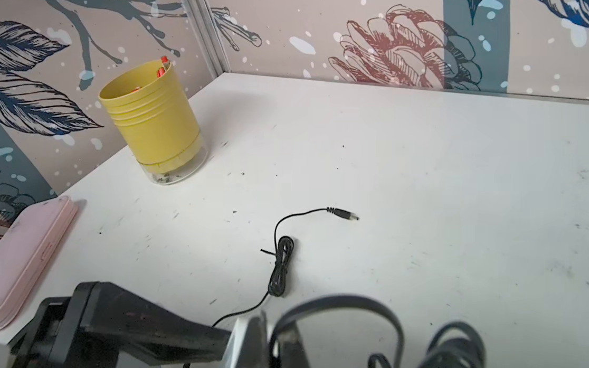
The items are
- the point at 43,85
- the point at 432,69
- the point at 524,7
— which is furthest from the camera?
the point at 43,85

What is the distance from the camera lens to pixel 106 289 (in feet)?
0.550

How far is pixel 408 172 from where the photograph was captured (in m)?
0.444

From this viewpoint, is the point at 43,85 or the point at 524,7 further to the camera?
the point at 43,85

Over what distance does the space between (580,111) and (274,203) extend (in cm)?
38.1

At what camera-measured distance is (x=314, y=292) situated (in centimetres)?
36.5

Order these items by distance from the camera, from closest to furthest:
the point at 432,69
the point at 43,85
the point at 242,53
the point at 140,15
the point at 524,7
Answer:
the point at 524,7 → the point at 432,69 → the point at 43,85 → the point at 140,15 → the point at 242,53

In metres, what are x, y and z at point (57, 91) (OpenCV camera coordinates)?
(-0.454, -0.166, 0.639)

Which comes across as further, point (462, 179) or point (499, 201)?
point (462, 179)

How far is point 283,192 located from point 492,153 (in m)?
0.252

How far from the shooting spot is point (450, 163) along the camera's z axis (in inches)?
17.12

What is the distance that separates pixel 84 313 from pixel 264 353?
0.119 m

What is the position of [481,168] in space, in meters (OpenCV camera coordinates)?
(0.209, -0.019, 0.418)

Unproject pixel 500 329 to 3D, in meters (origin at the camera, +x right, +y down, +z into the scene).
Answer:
(0.157, 0.102, 0.302)

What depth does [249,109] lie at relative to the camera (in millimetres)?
672

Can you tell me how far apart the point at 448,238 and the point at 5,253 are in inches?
22.59

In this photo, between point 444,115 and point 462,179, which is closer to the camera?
point 462,179

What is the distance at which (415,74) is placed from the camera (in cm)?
60.1

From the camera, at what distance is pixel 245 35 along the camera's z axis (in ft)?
2.570

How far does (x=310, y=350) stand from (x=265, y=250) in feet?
0.388

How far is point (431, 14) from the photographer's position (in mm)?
528

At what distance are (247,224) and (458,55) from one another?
39.7cm

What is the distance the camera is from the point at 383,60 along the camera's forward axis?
620mm
